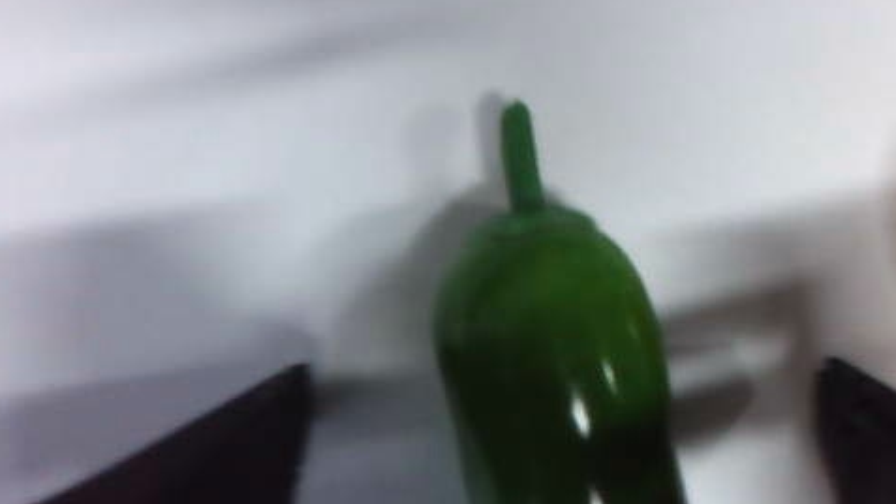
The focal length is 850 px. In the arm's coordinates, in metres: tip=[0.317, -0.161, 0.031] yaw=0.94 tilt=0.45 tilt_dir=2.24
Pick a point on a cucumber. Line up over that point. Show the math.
Cucumber: pixel (570, 444)
Where the gripper would land: (564, 392)
Offset right in the picture ≈ -0.003 m
Offset up in the picture ≈ -0.003 m
Picture right, in the arm's axes = (cos(yaw), sin(yaw)) = (cos(0.94), sin(0.94)) = (0.590, 0.808)
Picture up, in the arm's axes = (-sin(yaw), cos(yaw)) = (-0.808, 0.590)
Move = offset right × picture right + offset up × picture up = -0.003 × (0.590, 0.808) + (-0.003) × (-0.808, 0.590) = (0.001, -0.004) m
Goal = tip + move = (0.317, -0.161) + (0.001, -0.004) = (0.318, -0.165) m
Length of the move = √(0.001² + (-0.004)²) = 0.004 m
Lined up to begin with (within 0.02 m)? 0.004 < 0.02, so yes
